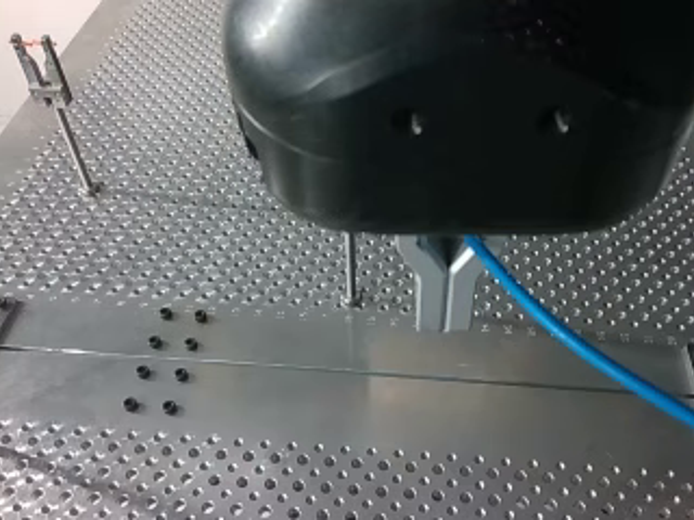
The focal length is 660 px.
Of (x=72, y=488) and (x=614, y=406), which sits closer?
(x=72, y=488)

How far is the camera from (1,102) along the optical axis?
1.91m

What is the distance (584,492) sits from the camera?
0.46 meters

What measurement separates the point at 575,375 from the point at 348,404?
7.41 inches

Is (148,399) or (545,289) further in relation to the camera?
(545,289)

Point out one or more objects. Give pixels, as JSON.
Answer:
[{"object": "blue cable", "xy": [623, 369]}]

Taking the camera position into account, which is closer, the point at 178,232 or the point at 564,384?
the point at 564,384

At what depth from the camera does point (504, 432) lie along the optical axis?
49.6 centimetres

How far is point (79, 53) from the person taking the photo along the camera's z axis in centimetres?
88.4

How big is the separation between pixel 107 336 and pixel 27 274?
0.12 m

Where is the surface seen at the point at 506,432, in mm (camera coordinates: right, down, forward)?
(122, 132, 496)

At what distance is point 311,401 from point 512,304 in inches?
7.91

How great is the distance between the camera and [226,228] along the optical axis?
657 mm

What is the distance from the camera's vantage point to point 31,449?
0.50 meters

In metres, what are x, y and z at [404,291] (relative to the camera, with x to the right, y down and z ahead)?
(0.052, 0.029, 0.596)

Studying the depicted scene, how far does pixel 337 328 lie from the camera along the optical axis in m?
0.57

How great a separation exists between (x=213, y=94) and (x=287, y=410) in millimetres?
453

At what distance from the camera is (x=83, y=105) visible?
805 millimetres
